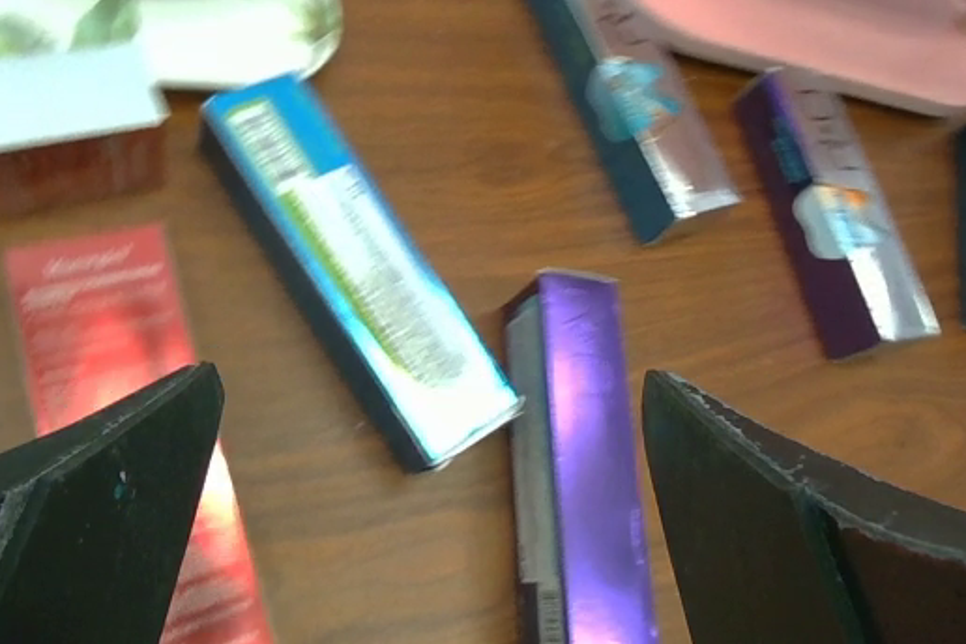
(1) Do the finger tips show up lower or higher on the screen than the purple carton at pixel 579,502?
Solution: The finger tips are higher in the shot.
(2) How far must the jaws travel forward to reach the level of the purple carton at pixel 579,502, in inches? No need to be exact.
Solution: The purple carton at pixel 579,502 is 2 in ahead.
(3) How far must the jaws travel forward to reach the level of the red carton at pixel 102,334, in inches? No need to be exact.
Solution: The red carton at pixel 102,334 is 3 in ahead.
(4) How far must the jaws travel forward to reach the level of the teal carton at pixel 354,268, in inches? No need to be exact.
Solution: The teal carton at pixel 354,268 is 5 in ahead.
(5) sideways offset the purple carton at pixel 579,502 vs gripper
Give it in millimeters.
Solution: Best guess: 54 mm to the right.
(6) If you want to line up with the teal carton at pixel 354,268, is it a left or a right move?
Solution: That's left.
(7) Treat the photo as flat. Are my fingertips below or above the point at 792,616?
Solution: In the photo, the fingertips are above the point at 792,616.
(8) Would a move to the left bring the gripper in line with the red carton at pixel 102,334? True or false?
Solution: true
